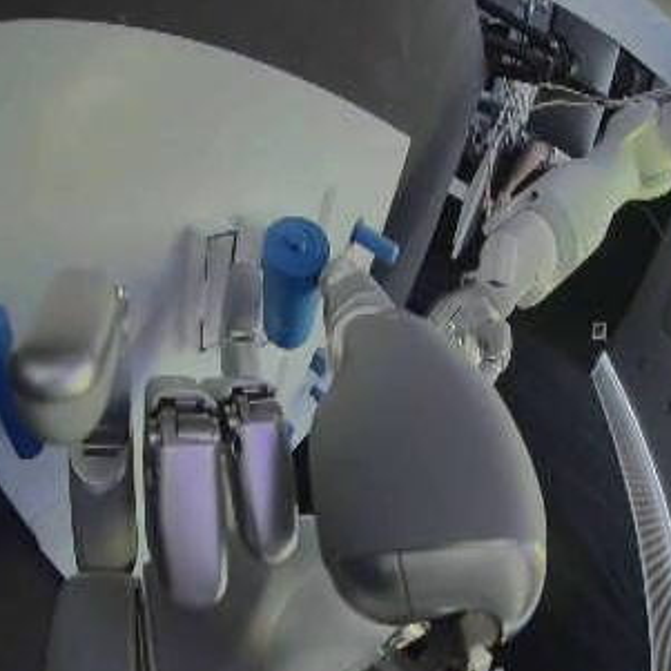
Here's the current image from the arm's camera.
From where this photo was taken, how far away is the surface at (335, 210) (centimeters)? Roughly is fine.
roughly 24 centimeters
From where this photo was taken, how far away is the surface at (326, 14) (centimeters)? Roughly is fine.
roughly 13 centimeters
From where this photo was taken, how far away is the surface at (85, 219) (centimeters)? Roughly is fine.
roughly 8 centimeters
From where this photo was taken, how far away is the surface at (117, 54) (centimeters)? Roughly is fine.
roughly 6 centimeters
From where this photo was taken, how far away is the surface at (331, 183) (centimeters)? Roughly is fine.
roughly 21 centimeters
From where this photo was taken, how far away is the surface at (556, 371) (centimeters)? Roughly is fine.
roughly 199 centimeters
